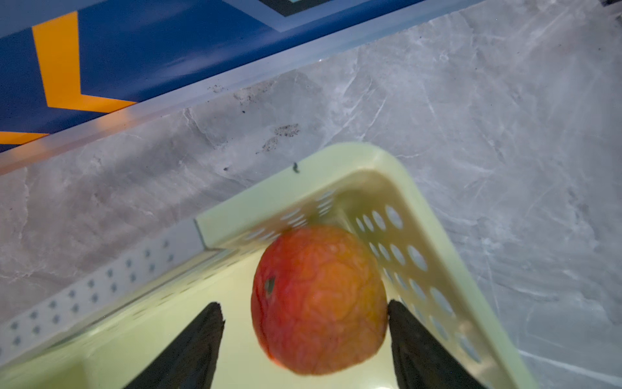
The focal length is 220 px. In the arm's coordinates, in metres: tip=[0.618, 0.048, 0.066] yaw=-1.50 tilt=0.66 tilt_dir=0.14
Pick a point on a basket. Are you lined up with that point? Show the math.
Basket: pixel (424, 281)
Spot straight below the gripper: (305, 314)
Gap right in the image ~ 0.044 m
Gap up in the image ~ 0.016 m
Image right, in the arm's axes = (cos(yaw), sin(yaw)) = (cos(-1.50), sin(-1.50)) = (0.071, -0.997)
Image up, in the arm's axes = (-sin(yaw), cos(yaw)) = (0.997, 0.071)
Move = gap right * image right + gap up * image up = 0.044 * (0.071, -0.997) + 0.016 * (0.997, 0.071) = (0.019, -0.043) m
Goal = tip + move = (0.618, 0.048) + (0.019, -0.043) = (0.637, 0.005) m
Length of the move = sqrt(0.019**2 + (-0.043)**2) = 0.047 m
Lined up (within 0.02 m)? 0.047 >= 0.02, so no
